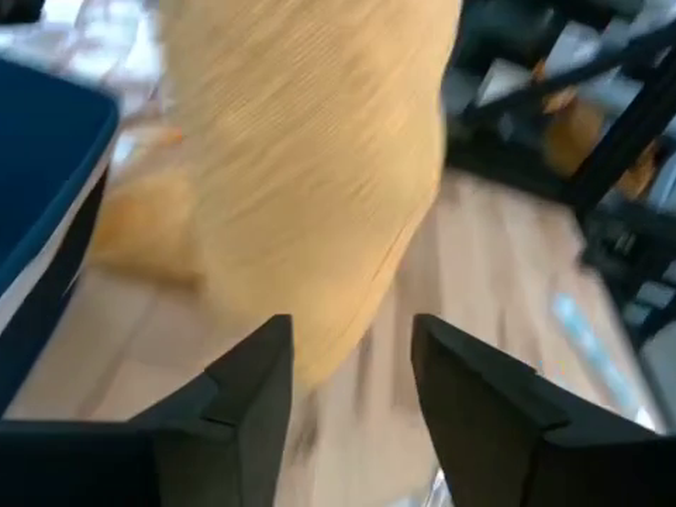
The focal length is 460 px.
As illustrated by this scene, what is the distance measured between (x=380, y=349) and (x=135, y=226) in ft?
0.707

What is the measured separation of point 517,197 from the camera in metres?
0.627

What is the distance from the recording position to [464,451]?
79mm

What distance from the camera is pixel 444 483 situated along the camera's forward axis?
0.296m

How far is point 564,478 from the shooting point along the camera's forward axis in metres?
0.054

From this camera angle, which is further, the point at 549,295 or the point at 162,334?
the point at 549,295

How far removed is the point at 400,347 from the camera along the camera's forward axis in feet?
1.218

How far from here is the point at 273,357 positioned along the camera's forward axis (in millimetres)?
79

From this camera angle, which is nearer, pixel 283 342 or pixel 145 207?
pixel 283 342

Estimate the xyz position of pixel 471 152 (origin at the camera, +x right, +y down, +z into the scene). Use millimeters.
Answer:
(171, -131, 610)

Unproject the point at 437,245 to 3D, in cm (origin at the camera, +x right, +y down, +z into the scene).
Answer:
(10.3, -0.8, 49.2)

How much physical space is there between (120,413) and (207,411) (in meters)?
0.242

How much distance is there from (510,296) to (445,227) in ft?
0.343

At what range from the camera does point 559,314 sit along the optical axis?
469 millimetres

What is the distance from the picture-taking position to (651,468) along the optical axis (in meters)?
0.042

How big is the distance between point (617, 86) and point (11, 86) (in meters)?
0.583

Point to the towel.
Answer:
(309,169)

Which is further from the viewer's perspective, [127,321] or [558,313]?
[558,313]
